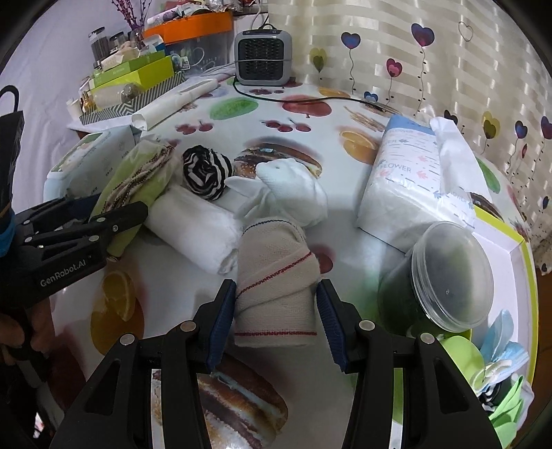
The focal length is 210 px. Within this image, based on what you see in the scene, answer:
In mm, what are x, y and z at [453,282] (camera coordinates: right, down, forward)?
(98, 27, 83)

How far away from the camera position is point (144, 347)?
64mm

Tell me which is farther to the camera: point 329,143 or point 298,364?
point 329,143

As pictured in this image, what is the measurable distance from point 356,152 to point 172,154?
0.681ft

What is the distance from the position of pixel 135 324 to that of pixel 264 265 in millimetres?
116

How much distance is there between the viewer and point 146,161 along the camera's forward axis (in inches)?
5.94

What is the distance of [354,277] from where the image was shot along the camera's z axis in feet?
0.489

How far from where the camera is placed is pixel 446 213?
10.6cm

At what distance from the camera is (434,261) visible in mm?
90

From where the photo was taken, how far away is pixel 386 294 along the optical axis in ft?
0.437

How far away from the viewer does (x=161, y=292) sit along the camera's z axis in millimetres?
142

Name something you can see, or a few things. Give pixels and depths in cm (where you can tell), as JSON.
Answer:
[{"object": "beige roll", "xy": [276, 276], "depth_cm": 10.7}, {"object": "tray", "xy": [517, 248]}]

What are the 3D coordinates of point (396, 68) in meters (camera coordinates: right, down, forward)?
(0.296, -0.397, 0.336)

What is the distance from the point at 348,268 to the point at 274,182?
0.084m

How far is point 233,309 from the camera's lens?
0.105m

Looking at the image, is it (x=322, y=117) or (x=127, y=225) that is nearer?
(x=127, y=225)

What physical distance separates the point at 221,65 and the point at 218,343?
30.72 inches

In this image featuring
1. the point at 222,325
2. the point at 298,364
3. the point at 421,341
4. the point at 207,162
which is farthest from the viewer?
the point at 207,162
